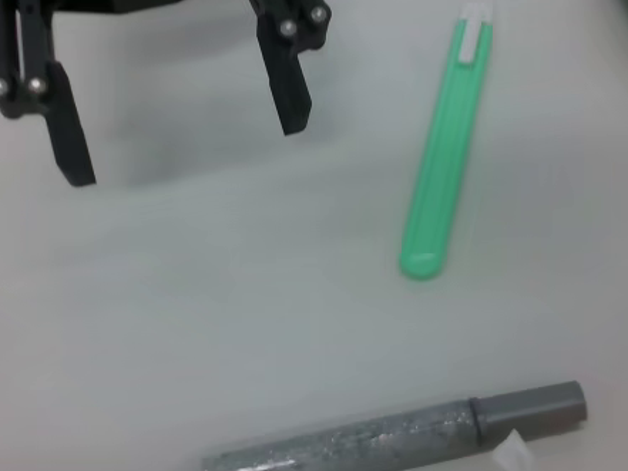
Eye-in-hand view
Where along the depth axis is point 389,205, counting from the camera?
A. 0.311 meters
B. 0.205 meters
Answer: A
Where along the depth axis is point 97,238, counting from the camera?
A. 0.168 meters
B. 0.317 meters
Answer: B
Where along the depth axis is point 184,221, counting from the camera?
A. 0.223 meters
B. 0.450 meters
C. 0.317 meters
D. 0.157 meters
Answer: C
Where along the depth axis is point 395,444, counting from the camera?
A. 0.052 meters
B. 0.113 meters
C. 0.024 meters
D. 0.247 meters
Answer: D
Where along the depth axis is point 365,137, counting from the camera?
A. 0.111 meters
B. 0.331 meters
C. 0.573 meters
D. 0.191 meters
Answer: B
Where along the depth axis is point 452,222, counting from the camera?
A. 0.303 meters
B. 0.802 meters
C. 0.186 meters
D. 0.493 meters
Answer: A
